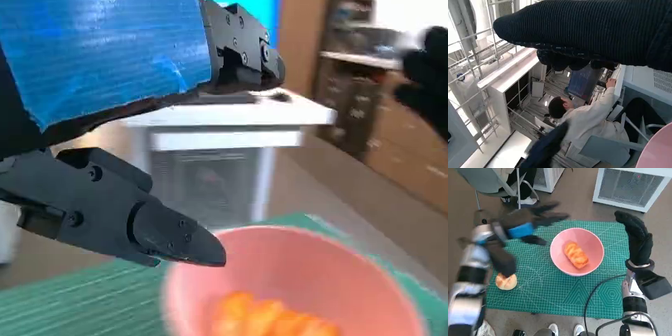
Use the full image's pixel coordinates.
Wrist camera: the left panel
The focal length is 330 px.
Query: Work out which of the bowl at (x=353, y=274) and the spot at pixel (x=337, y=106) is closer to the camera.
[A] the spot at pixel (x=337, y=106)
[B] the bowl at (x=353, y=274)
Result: [B] the bowl at (x=353, y=274)
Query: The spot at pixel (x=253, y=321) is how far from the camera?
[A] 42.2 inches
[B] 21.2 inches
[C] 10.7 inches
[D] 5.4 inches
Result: [C] 10.7 inches
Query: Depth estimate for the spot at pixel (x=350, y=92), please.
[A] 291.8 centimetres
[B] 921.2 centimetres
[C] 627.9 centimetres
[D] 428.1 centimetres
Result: [A] 291.8 centimetres
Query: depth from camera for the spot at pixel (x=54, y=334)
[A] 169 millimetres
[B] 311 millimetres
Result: [B] 311 millimetres
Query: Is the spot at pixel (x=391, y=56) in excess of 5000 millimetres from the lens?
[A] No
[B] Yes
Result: [A] No
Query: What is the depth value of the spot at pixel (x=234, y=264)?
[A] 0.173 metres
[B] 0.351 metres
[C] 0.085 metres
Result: [B] 0.351 metres
